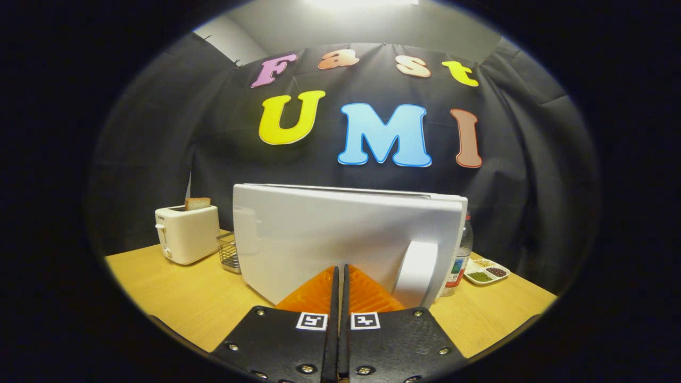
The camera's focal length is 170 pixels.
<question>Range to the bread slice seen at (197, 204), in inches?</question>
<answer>14.1 in</answer>
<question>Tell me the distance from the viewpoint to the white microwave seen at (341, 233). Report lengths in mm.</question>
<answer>147 mm</answer>
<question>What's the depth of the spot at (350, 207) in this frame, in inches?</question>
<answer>5.6 in</answer>
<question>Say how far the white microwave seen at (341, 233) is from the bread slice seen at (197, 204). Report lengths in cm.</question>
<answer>46.6 cm</answer>
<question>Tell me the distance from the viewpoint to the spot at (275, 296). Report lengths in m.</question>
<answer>0.213 m</answer>
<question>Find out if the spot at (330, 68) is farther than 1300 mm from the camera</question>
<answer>no</answer>
